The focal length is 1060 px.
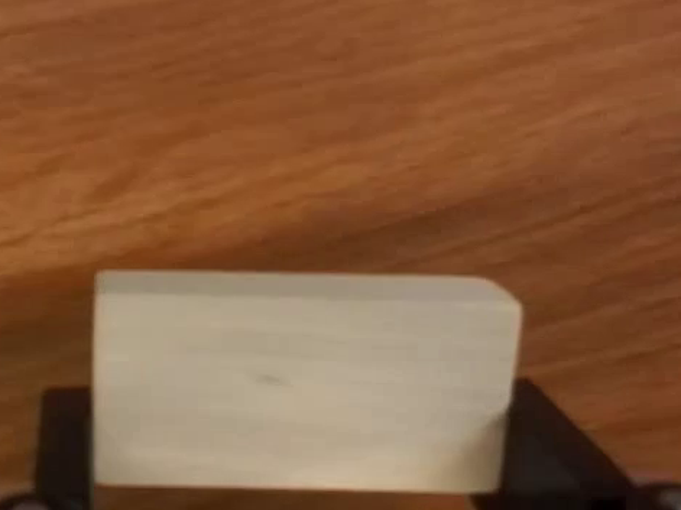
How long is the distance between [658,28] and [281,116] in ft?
0.232

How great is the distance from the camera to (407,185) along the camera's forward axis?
213 mm

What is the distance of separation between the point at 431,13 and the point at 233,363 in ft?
0.279

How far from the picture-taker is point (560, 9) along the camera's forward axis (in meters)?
0.211

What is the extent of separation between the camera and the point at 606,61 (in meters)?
0.215

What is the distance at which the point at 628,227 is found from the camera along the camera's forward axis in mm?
224

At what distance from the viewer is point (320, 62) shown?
20.3 cm

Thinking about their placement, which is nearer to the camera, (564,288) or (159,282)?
(159,282)

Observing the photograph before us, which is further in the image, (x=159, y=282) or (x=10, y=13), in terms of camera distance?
(x=10, y=13)

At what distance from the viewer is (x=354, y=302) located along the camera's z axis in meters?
0.156

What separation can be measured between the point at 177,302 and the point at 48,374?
0.068 m

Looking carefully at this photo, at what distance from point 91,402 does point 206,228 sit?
0.064m

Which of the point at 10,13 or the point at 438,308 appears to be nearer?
the point at 438,308

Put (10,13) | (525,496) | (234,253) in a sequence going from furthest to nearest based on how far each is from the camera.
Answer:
(234,253) → (10,13) → (525,496)

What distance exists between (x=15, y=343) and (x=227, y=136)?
0.191 feet

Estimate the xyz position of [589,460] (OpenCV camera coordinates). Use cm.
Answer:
(3.1, 2.7, 14.6)

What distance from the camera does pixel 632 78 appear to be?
0.217 meters

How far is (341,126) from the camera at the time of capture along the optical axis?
207 millimetres

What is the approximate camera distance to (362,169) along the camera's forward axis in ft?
0.689

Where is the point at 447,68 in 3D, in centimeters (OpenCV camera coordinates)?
(1.9, -3.4, 20.9)

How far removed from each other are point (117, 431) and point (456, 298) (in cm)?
5.3

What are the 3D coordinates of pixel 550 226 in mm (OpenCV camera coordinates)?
(40, -5, 221)

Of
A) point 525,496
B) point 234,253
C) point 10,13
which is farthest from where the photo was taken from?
point 234,253
